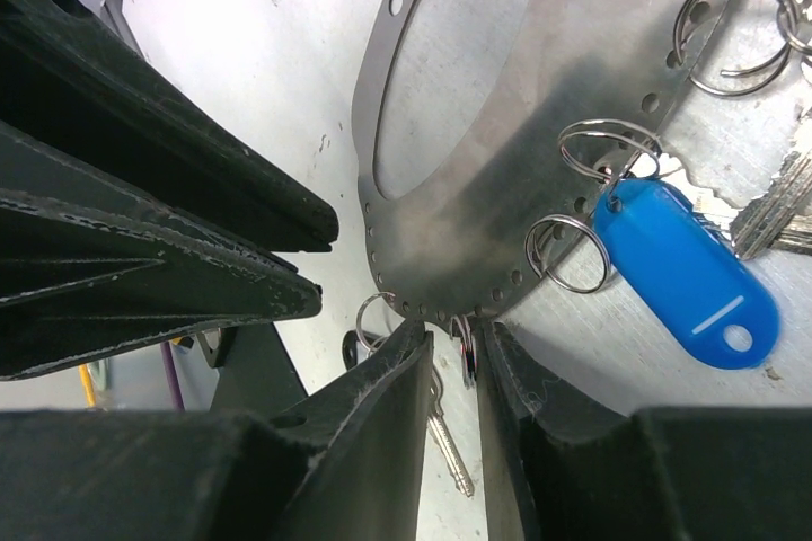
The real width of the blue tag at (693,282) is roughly 2.0 cm.
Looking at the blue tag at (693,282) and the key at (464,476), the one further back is the key.
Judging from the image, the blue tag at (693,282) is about 4.8 cm long.
